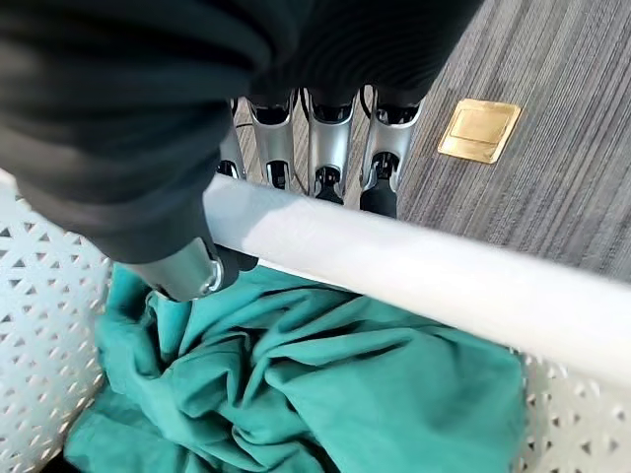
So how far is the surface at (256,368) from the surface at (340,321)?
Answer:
0.045 m
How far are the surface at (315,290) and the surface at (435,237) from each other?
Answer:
0.084 m
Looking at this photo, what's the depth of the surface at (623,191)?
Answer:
0.531 m
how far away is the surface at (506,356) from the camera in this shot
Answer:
0.125 m
